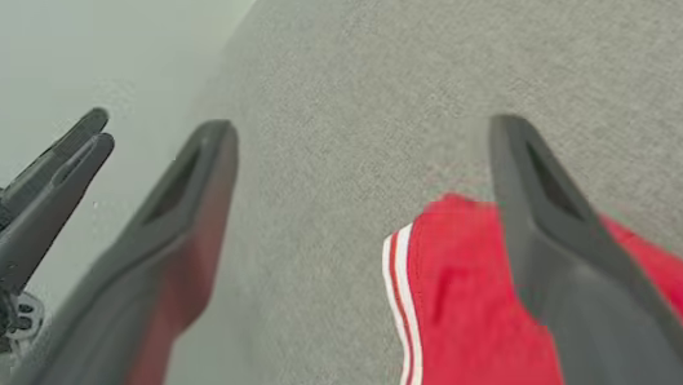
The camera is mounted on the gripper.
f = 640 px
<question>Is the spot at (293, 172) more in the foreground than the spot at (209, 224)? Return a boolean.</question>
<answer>false</answer>
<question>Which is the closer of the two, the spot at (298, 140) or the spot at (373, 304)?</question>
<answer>spot at (373, 304)</answer>
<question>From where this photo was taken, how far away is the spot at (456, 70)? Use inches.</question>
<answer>13.0</answer>
